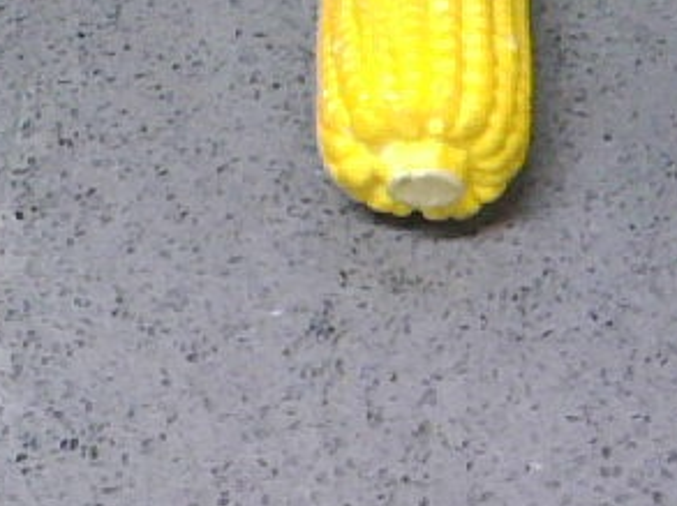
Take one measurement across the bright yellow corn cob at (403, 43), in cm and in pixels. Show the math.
Actual size ~ 4.9 cm
Opposite edges: (320, 43), (530, 43)
Apparent size = 530 - 320 = 210 px
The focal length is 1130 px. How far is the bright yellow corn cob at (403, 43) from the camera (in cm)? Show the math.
Distance = focal length * actual size / apparent size = 1130 * 4.9 / 210 = 26.4 cm
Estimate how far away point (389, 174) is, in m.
0.260
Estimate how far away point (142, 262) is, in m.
0.283
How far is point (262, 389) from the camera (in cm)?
26.7
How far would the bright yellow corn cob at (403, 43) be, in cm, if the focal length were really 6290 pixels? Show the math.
Distance = focal length * actual size / apparent size = 6290 * 4.9 / 210 = 146.8 cm
